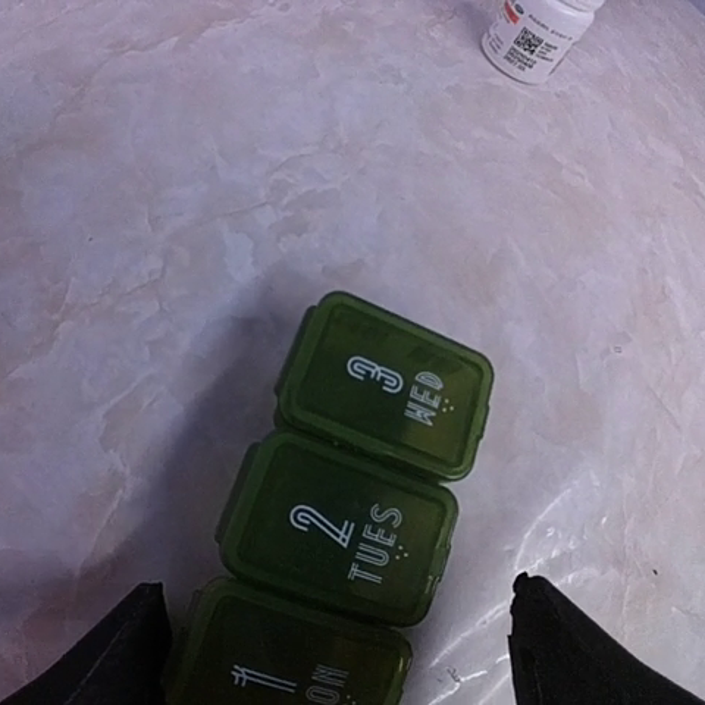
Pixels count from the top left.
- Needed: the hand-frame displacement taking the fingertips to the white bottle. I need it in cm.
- The white bottle is 7.3 cm to the right, 12.4 cm up and 13.5 cm forward.
